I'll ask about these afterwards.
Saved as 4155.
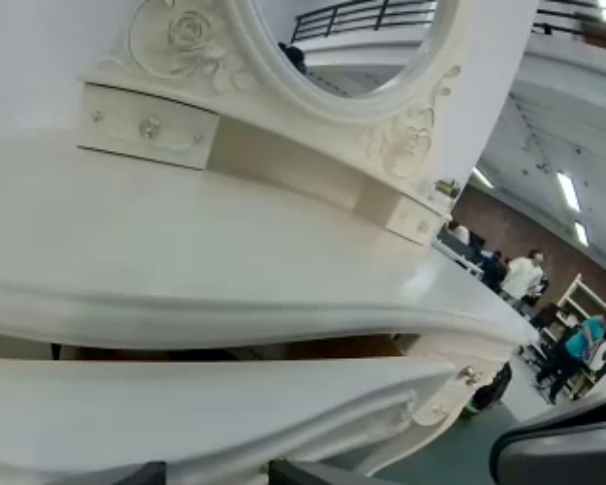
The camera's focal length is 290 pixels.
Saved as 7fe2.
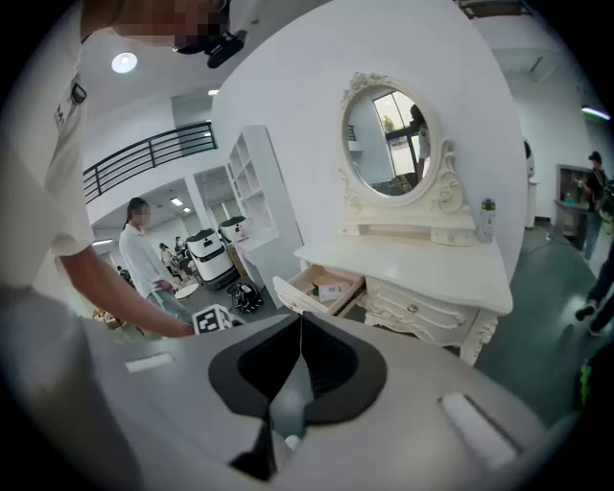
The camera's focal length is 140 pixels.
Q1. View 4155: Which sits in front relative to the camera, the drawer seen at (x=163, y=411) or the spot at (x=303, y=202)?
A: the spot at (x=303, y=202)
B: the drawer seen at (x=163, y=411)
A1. B: the drawer seen at (x=163, y=411)

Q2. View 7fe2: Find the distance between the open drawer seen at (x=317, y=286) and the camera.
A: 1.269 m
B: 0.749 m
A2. B: 0.749 m

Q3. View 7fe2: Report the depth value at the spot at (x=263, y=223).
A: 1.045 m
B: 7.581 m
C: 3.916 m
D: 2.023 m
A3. D: 2.023 m

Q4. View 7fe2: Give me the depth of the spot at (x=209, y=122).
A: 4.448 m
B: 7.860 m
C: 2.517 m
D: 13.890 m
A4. C: 2.517 m

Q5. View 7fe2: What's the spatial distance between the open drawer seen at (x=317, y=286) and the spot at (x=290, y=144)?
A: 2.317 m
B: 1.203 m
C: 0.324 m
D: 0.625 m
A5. B: 1.203 m

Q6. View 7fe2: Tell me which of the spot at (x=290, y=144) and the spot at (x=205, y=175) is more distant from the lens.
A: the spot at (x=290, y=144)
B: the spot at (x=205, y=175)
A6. B: the spot at (x=205, y=175)

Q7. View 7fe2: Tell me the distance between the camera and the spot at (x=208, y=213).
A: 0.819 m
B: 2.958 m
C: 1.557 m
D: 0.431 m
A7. B: 2.958 m

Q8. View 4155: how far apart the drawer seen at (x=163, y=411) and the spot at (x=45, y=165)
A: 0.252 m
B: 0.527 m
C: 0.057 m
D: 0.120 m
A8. A: 0.252 m

